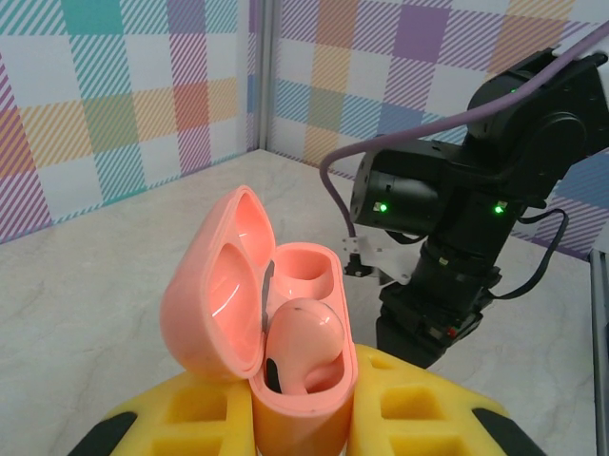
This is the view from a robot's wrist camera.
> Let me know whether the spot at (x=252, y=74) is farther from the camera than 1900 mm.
No.
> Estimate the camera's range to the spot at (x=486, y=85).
271 mm.
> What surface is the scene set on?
It is a pale, faintly marbled tabletop.
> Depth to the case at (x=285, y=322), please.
69 mm.
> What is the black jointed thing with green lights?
It is a robot arm.
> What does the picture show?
Yellow gripper fingers hold an open pink earbud case with one earbud inside, while a black robot arm stands behind it on a pale surface between plaid walls.
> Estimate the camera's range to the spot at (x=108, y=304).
434 mm.
